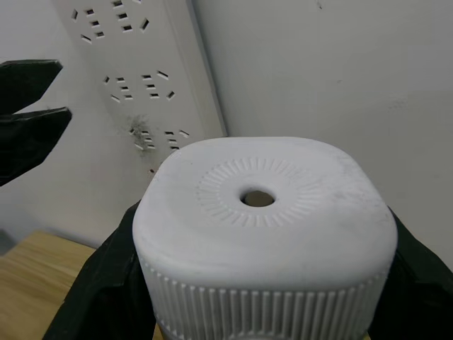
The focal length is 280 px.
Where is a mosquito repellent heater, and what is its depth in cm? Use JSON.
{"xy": [265, 236], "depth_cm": 5.7}
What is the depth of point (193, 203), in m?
0.065
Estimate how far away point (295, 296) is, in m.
0.053
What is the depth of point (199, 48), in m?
0.165
